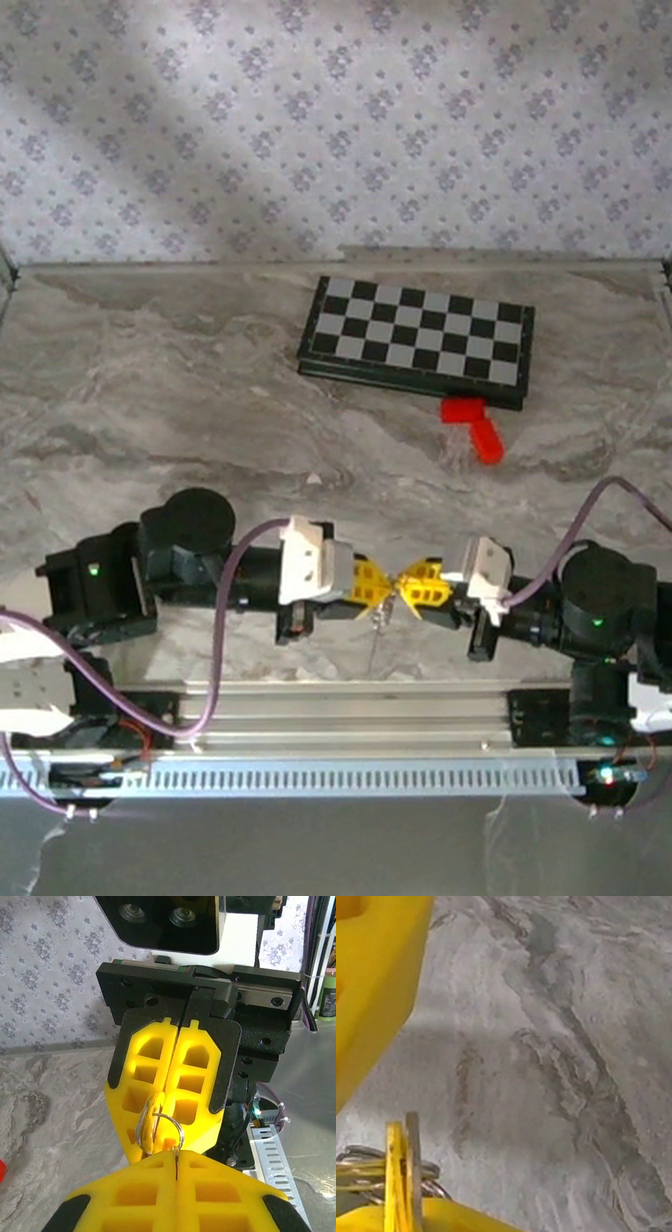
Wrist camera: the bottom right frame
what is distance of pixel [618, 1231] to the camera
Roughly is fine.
It's about 0.45 meters away.
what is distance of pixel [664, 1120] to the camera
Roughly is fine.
It's about 0.54 meters away.
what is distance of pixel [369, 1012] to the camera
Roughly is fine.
It's about 0.08 meters away.
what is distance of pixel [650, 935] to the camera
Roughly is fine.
It's about 0.75 meters away.
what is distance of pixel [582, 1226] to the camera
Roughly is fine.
It's about 0.45 meters away.
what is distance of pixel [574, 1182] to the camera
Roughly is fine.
It's about 0.47 meters away.
